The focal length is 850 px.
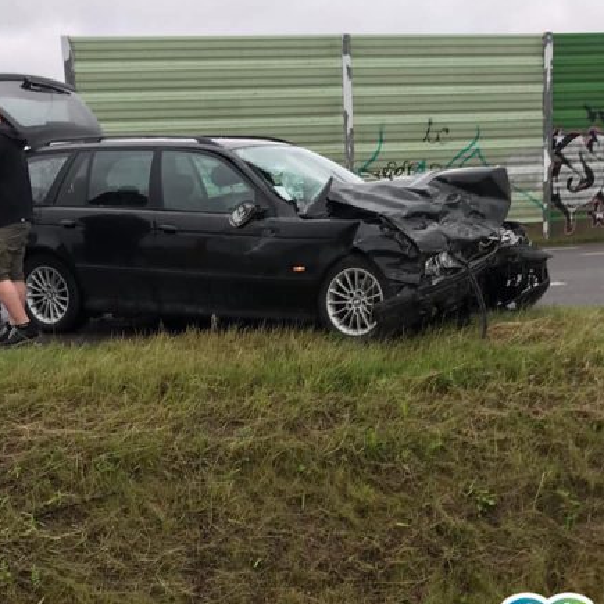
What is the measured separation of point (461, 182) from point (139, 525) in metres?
3.64

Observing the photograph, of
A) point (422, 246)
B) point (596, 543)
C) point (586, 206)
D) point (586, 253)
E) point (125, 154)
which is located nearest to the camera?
point (596, 543)

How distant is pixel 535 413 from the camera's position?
446cm

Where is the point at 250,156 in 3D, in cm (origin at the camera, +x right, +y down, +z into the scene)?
(-39, -110, 637)

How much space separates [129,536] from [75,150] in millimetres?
4031

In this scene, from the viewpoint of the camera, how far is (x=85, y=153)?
681 centimetres

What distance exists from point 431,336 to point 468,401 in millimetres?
907

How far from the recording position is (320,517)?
3878mm

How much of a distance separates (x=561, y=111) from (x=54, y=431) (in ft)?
44.6

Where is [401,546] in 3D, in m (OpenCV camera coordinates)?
(0.44, 1.07, 3.77)

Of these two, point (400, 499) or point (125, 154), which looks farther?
point (125, 154)

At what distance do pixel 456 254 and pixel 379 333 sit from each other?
28.7 inches

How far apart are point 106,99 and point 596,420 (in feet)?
36.7

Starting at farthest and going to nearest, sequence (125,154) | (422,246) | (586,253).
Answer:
1. (586,253)
2. (125,154)
3. (422,246)

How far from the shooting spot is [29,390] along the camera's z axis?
15.2 feet

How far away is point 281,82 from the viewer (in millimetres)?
14548

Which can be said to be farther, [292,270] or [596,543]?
[292,270]

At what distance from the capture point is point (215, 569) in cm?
362

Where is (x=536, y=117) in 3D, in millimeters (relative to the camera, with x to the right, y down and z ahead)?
(4262, -3364, 15682)

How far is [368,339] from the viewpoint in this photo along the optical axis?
5.43 metres

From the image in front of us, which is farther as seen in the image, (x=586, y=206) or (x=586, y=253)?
(x=586, y=206)

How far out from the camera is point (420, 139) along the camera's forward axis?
50.0 feet

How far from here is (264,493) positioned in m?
3.94
